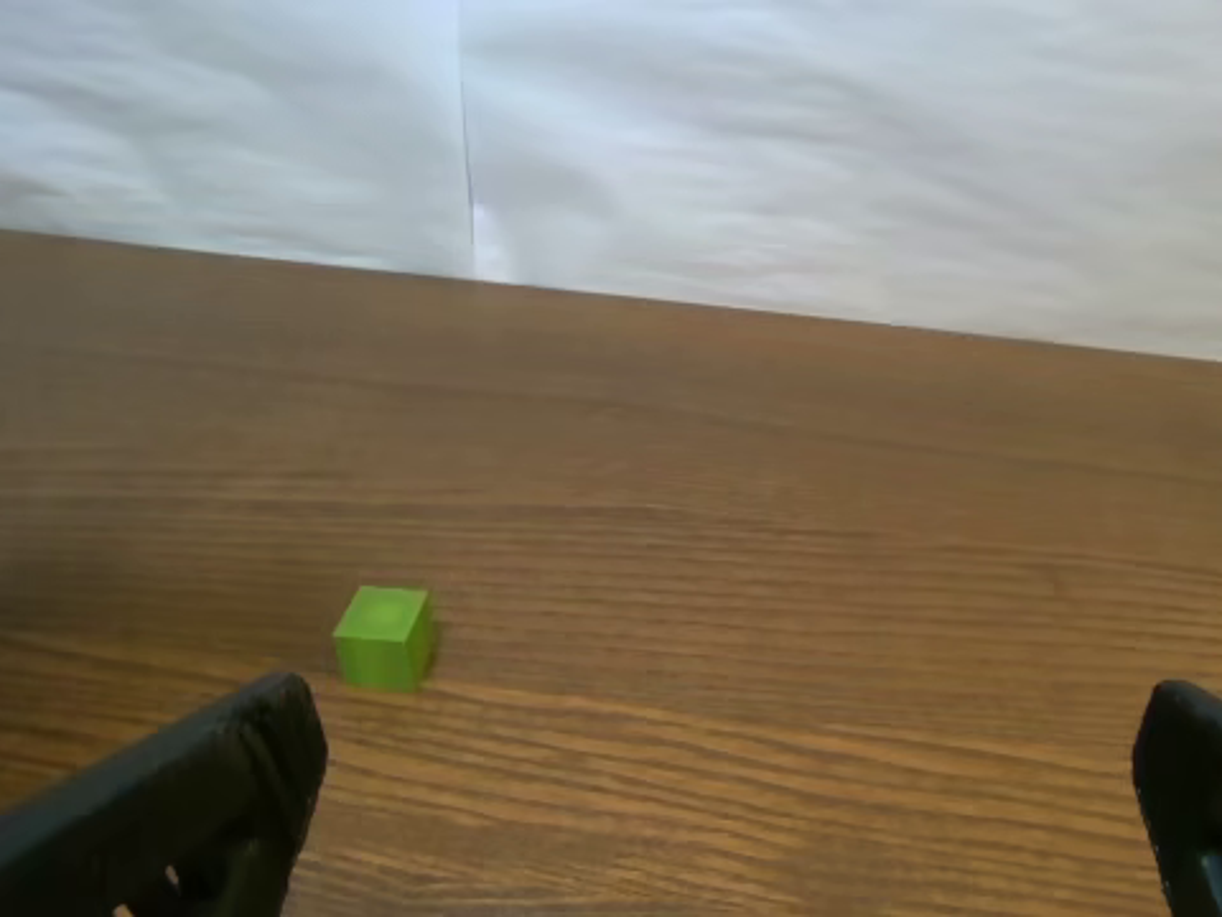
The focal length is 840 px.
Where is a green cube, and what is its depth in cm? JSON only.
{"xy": [385, 635], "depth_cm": 30.0}
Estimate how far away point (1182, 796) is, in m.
0.09
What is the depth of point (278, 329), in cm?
54.0
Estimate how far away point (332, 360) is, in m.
0.51
